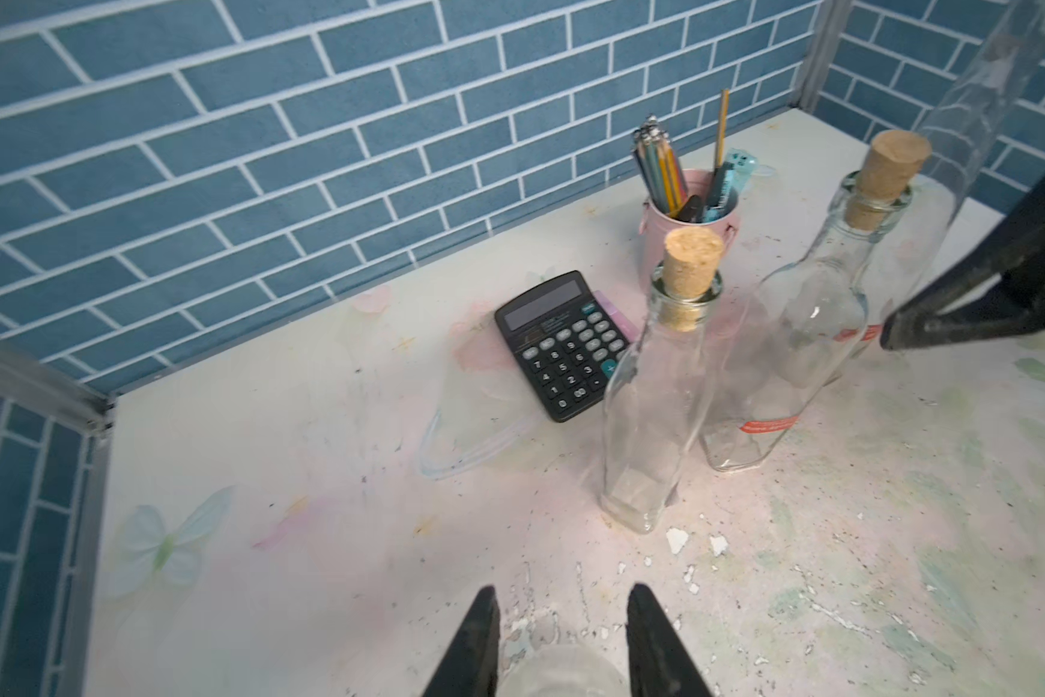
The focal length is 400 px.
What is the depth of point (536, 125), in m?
0.544
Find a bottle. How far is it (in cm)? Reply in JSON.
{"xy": [802, 322], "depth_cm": 23.5}
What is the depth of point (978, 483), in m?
0.364
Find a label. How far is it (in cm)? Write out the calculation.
Location: (754, 428)
Endpoints: (740, 429), (795, 422)
Size in the image = sqrt((795 - 740)^2 + (429 - 422)^2) = 55 px
Actual size ≈ 4.4 cm
Depth = focal length * actual size / size in the image = 400 * 4.4 / 55 = 32.0 cm
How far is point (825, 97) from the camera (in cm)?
71.3
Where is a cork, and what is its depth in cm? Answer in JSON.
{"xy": [898, 149], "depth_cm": 17.1}
